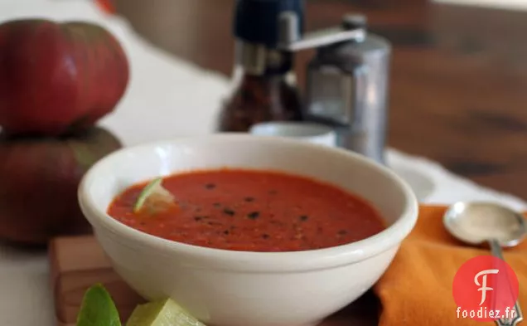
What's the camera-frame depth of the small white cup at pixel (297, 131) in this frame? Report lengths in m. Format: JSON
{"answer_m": 0.773}
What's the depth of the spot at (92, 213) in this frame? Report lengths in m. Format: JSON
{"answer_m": 0.591}
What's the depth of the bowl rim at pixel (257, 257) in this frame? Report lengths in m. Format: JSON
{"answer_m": 0.554}
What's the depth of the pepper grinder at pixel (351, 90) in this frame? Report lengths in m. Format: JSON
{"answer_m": 0.800}
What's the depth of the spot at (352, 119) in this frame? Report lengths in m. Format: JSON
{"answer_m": 0.809}
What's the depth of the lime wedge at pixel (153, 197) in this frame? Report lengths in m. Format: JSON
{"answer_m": 0.635}
